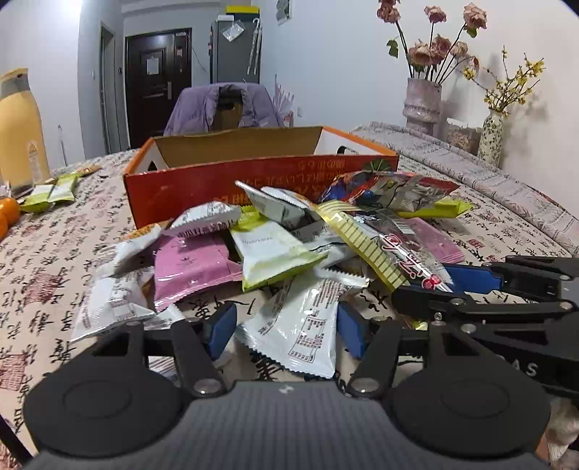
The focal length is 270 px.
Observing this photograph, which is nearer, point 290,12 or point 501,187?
point 501,187

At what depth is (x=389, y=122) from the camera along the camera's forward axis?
108.8cm

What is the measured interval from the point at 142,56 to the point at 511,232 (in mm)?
4986

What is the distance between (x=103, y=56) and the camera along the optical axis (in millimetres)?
2354

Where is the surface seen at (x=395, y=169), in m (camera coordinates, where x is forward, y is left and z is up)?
(0.326, -0.140, 0.094)

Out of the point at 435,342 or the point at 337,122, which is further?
the point at 337,122

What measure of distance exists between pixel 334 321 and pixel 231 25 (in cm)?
329.5

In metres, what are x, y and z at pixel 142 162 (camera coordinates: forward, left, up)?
(0.289, 0.179, 0.097)

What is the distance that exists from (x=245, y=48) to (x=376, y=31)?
211.2 centimetres

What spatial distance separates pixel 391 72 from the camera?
98.1 cm

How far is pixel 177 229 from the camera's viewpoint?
0.20 metres

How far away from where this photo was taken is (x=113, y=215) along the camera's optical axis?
11.84 inches

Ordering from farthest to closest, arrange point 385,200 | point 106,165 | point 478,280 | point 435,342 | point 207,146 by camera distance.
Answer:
1. point 106,165
2. point 207,146
3. point 385,200
4. point 478,280
5. point 435,342

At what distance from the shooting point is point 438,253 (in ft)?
0.72

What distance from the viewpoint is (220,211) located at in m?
0.21

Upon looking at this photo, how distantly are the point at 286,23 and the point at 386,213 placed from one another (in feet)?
8.06

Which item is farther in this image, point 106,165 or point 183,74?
point 183,74

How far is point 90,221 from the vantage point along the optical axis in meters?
0.28

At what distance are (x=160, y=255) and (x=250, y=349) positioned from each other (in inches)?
4.17

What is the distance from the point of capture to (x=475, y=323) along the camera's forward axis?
0.304 feet

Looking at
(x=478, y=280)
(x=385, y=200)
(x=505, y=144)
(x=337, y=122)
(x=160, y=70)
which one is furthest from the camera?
(x=160, y=70)

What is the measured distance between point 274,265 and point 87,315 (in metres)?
0.12

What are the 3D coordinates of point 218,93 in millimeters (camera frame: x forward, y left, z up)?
(1115, 326, 698)
